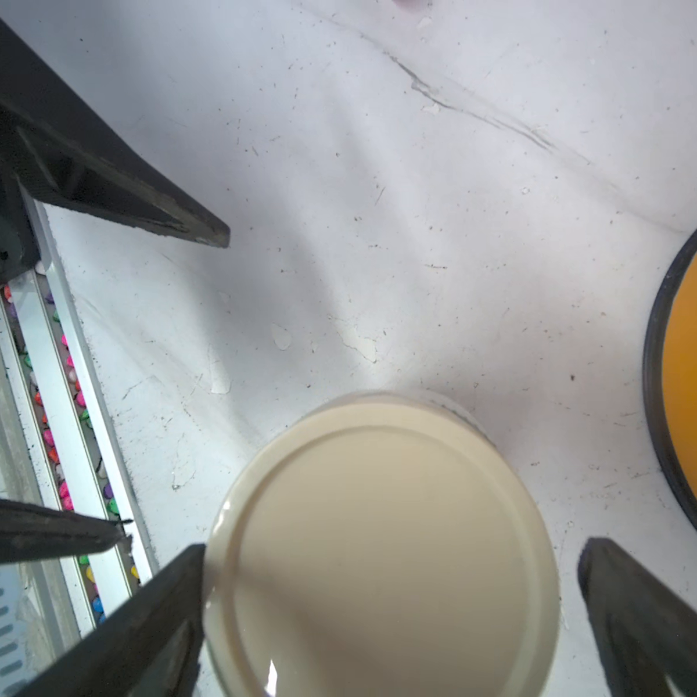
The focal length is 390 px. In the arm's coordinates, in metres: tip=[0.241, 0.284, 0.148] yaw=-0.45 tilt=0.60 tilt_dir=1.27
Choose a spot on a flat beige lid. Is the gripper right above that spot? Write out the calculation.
Flat beige lid: pixel (381, 543)
Where the gripper would land: (396, 564)
Gap right in the picture ~ -0.003 m
Gap up in the picture ~ 0.008 m
Picture right, in the arm's axes = (cos(yaw), sin(yaw)) = (cos(-0.45), sin(-0.45)) = (0.900, -0.435)
Picture up, in the arm's axes = (-sin(yaw), cos(yaw)) = (0.435, 0.900)
Move = gap right * picture right + gap up * picture up = -0.003 * (0.900, -0.435) + 0.008 * (0.435, 0.900) = (0.001, 0.009) m
Target = tip + move = (0.241, 0.284) + (0.001, 0.009) = (0.242, 0.293) m
Distance to move = sqrt(0.001**2 + 0.009**2) = 0.009 m
Lined up (within 0.02 m)? 0.009 < 0.02, so yes
